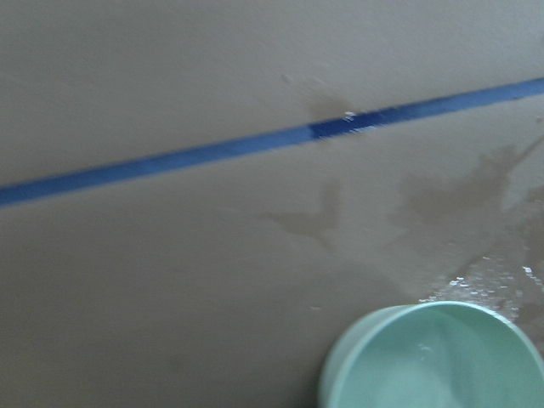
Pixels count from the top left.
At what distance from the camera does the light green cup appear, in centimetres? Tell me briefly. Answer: About 24.2 cm.
